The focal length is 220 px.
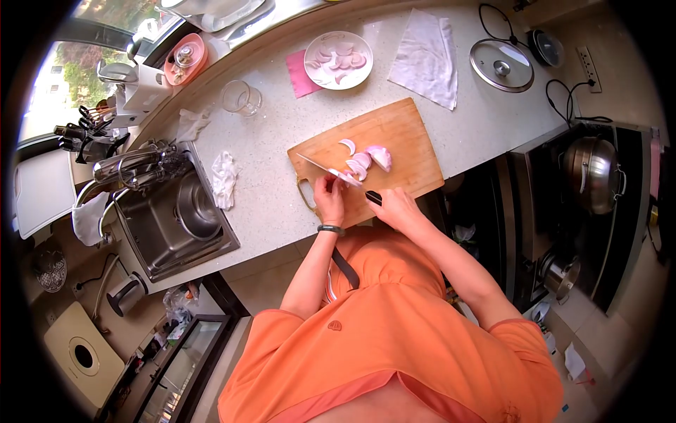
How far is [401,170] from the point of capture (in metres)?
0.549

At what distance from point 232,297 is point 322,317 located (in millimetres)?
1899

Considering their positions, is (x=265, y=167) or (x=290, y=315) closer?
(x=290, y=315)

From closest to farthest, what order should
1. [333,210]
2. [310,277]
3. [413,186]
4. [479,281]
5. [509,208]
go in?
[479,281] < [310,277] < [333,210] < [413,186] < [509,208]

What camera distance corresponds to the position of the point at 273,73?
1.637 feet

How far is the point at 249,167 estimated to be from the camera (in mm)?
564

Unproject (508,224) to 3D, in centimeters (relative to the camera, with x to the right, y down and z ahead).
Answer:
(65.3, 8.2, 68.4)

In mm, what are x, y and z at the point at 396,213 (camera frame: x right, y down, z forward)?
(103, 20, 426)

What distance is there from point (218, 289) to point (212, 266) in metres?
1.360

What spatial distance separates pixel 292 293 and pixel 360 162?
344mm

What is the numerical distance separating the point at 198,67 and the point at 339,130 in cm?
43.9

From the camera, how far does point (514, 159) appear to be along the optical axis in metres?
0.527

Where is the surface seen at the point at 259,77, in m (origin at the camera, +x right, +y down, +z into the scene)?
(-0.242, -0.356, 0.504)

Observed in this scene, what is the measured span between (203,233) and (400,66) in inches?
35.25

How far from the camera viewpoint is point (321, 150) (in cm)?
53.3

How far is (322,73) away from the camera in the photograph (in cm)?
48.4

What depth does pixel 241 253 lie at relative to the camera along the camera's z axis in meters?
0.638

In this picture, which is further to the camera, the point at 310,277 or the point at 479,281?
the point at 310,277

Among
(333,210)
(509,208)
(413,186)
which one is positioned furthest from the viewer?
(509,208)

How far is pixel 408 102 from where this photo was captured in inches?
19.81

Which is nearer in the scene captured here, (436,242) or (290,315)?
(290,315)

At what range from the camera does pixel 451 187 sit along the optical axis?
111.3cm

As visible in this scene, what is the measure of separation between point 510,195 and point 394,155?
48.4 cm
